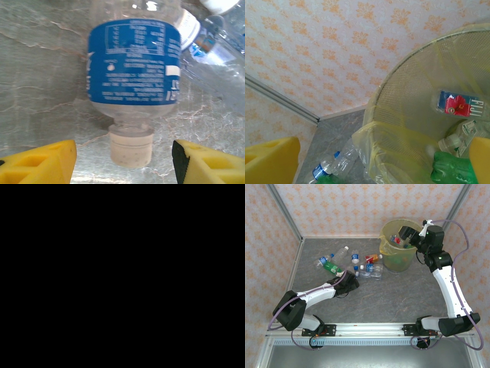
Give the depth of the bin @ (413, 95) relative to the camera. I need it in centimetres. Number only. 35.6
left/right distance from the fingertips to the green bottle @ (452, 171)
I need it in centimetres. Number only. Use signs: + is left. -11.6
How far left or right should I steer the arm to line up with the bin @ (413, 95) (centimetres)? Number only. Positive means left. -6.0
